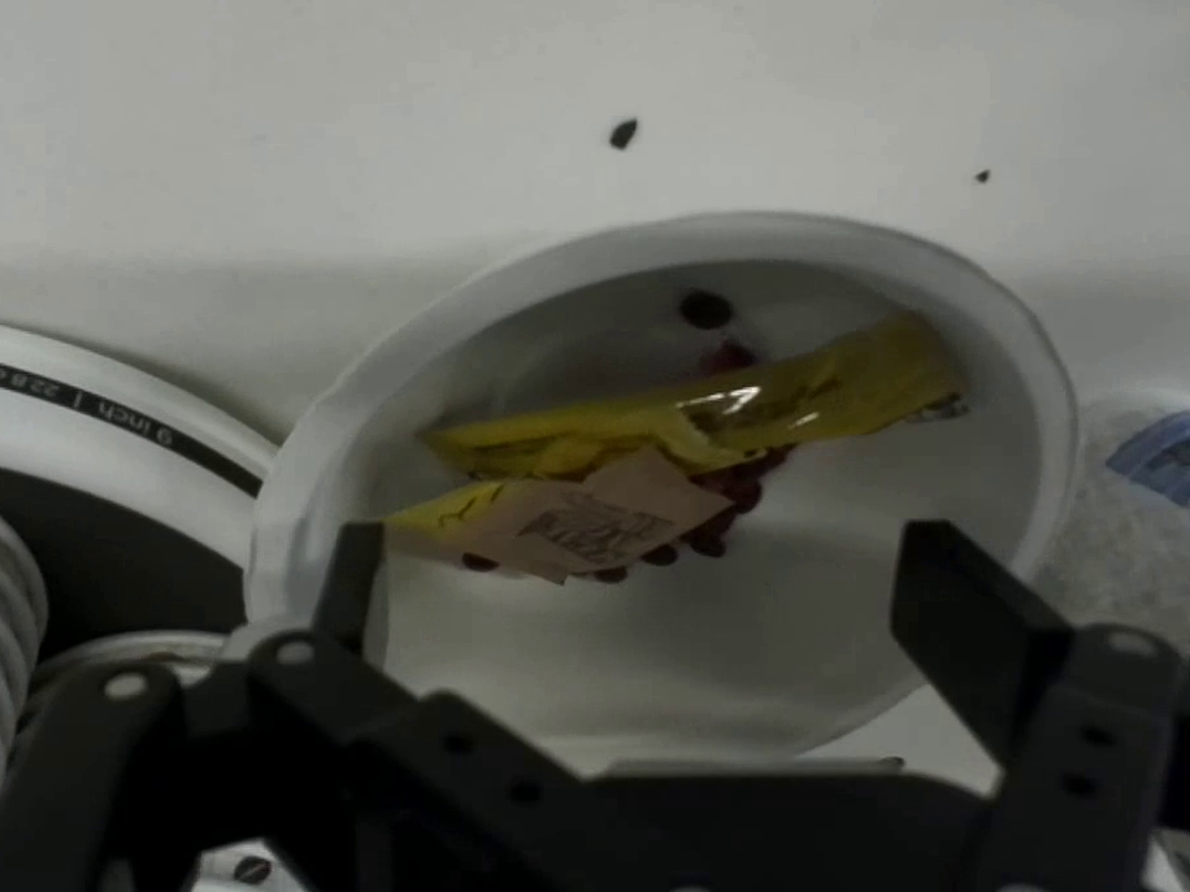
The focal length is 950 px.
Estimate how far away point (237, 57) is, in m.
0.164
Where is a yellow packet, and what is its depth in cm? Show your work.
Position in the image: (833, 394)
Edge pixels: (473, 476), (949, 357)
Span in pixels = sqrt((949 - 473)^2 + (476 - 357)^2) = 491 px
True span: about 9.4 cm
Depth = focal length * true span / span in pixels = 950 * 9.4 / 491 = 18.2 cm
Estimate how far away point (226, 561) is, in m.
0.201
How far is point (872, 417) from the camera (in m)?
0.170
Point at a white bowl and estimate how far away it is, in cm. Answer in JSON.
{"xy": [724, 660], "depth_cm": 23.7}
